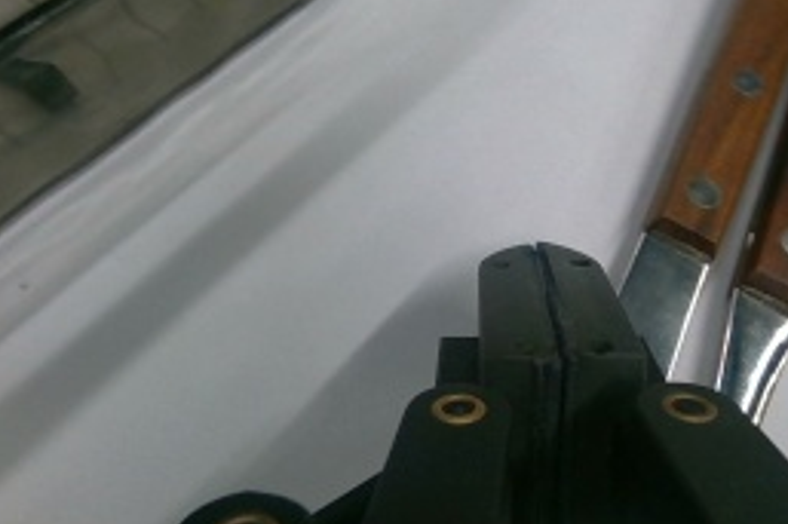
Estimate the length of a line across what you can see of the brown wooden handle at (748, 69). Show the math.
Real span ≈ 1.3 cm
Opposite edges: (717, 57), (780, 82)
Span in pixels = sqrt((780 - 717)^2 + (82 - 57)^2) = 68 px
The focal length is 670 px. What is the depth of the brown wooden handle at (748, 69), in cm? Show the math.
Depth = focal length * real span / span in pixels = 670 * 1.3 / 68 = 12.8 cm
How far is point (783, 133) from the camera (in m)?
0.128
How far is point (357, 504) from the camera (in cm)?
6.4
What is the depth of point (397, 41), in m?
0.132
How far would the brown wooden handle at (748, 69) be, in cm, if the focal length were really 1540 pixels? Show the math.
Depth = focal length * real span / span in pixels = 1540 * 1.3 / 68 = 29.4 cm
